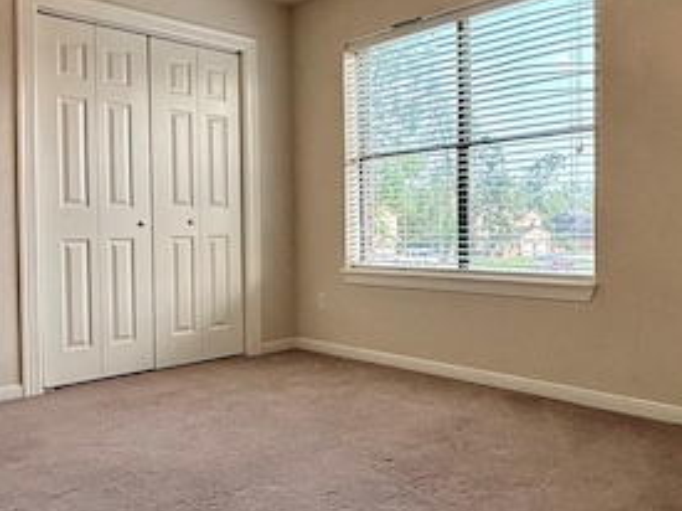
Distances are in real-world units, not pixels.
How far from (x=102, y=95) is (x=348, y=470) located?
290cm

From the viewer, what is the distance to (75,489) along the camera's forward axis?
8.30 ft

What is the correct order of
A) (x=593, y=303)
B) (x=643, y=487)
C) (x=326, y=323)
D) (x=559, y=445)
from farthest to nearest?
(x=326, y=323)
(x=593, y=303)
(x=559, y=445)
(x=643, y=487)

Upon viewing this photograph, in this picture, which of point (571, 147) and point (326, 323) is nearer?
point (571, 147)

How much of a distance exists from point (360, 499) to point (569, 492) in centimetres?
72

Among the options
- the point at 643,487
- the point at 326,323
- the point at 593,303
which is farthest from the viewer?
the point at 326,323

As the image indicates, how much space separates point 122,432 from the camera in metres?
3.19

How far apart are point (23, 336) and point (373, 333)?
6.72 ft

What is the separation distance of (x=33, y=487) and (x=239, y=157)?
2.82 metres

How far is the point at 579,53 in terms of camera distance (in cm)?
325

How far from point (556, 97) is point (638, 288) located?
1097 millimetres

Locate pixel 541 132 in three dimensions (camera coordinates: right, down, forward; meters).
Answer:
(1.10, -0.67, 3.44)

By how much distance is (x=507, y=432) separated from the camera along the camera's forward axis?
2889 mm

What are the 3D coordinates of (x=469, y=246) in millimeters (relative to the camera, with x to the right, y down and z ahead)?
(798, -56, 3898)

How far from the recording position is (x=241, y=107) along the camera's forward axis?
4879mm

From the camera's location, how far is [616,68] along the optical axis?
3053mm

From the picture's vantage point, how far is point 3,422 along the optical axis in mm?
3460

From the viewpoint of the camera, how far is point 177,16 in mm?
4508

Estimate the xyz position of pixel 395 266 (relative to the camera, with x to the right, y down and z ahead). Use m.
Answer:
(0.39, 0.07, 4.35)

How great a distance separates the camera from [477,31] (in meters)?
3.79

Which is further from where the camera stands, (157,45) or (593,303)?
(157,45)

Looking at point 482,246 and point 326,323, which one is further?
point 326,323

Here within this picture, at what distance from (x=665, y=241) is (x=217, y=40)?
129 inches
